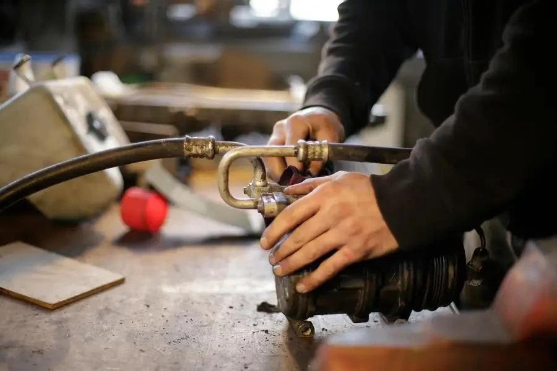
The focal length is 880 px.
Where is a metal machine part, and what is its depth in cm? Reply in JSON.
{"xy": [363, 277], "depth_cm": 106.2}
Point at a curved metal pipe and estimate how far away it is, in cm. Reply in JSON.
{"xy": [256, 170], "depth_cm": 115.6}
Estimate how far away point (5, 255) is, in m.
1.365
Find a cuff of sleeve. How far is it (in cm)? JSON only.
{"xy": [405, 208], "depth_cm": 100.1}
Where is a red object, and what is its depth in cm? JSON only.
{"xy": [143, 209], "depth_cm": 153.3}
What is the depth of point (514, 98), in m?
0.979
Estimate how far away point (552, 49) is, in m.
0.978
